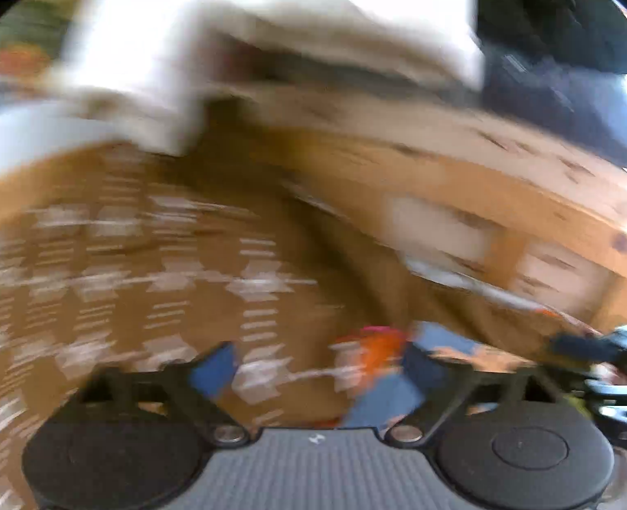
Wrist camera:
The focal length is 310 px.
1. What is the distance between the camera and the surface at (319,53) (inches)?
Depth: 8.1 in.
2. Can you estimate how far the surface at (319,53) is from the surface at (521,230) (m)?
It comes to 0.286 m.
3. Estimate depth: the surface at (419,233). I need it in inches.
It's roughly 15.0 in from the lens.
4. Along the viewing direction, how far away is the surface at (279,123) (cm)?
41.6 cm or so.
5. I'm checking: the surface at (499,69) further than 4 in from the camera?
Yep
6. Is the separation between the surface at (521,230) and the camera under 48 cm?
Yep
